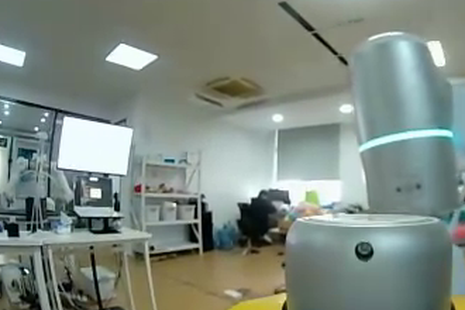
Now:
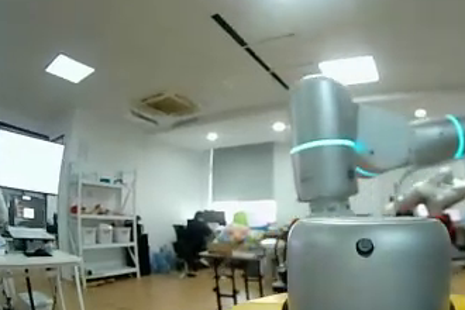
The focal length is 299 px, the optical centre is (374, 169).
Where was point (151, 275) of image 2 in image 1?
[214, 251]
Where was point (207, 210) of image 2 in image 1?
[272, 189]
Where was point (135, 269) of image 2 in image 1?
[198, 245]
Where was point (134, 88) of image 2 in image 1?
[199, 72]
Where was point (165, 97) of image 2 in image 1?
[231, 81]
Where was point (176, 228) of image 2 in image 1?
[240, 206]
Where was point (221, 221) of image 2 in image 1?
[286, 200]
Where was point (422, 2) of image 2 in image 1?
out of view
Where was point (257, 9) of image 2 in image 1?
out of view
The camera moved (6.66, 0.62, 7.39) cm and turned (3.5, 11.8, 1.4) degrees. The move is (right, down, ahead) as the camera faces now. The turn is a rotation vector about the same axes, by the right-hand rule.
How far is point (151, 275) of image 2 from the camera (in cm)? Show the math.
In image 1: (214, 251)
Lens distortion: too large to triangulate
Depth ≈ 366.8 cm
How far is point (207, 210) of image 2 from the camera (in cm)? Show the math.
In image 1: (272, 189)
Lens distortion: too large to triangulate
Depth ≈ 522.3 cm
